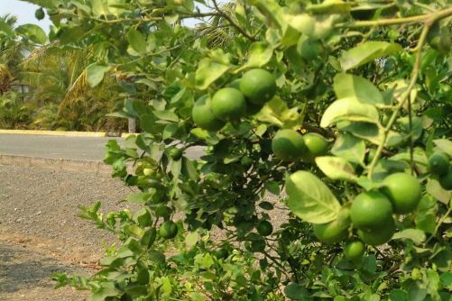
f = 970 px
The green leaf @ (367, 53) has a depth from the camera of 1093mm.
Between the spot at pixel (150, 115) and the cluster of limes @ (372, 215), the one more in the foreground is the cluster of limes @ (372, 215).
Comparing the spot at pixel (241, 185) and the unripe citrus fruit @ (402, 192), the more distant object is the spot at pixel (241, 185).
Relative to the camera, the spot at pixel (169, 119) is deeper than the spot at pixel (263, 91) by 402mm.
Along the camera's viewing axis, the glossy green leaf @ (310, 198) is 1053mm out.
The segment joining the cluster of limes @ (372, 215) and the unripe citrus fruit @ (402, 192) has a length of 58mm.
